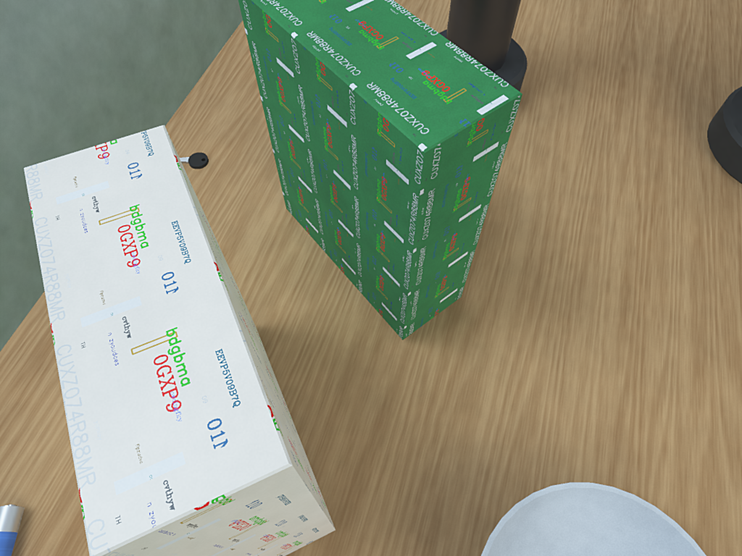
Report the point-to-point distance between the box at (x=381, y=144) and the key at (x=196, y=160). Report lengths in centimeters. Just the number.
=> 29.7
Report the point-to-point distance between the surface at (x=257, y=4) and the surface at (x=675, y=531). Report lengths in centimeters. Just the number.
=> 38.0
Report the point-to-point distance between the surface at (x=143, y=357) and the surface at (x=709, y=481). Report lengths in centimeters. Just the number.
=> 36.6
Report the point-to-point distance between the surface at (x=267, y=87) and the surface at (x=67, y=337). Report lengths in centimeters. Just the number.
=> 22.2
Checking: how far is the surface at (x=647, y=514) from my camera right now? Report lengths in centimeters. Just the number.
=> 30.8
Would you say the box at (x=381, y=144) lies more than 34 cm from where the camera is?
=> no
